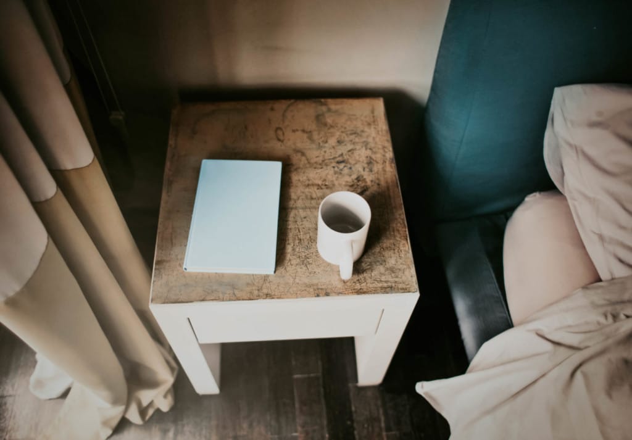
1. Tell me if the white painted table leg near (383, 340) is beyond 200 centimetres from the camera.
no
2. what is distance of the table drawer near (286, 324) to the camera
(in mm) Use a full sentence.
The table drawer near (286, 324) lies at roughly 1093 millimetres from the camera.
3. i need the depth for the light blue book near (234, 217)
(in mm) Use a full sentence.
Seen from the camera, the light blue book near (234, 217) lies at a depth of 1067 millimetres.
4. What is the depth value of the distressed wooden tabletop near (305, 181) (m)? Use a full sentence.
Seen from the camera, the distressed wooden tabletop near (305, 181) lies at a depth of 1.122 metres.
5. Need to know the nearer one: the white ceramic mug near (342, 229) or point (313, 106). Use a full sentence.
Between the white ceramic mug near (342, 229) and point (313, 106), the one closer to the camera is the white ceramic mug near (342, 229).
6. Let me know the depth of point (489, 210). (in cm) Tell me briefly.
The distance between the lens and point (489, 210) is 129.5 centimetres.
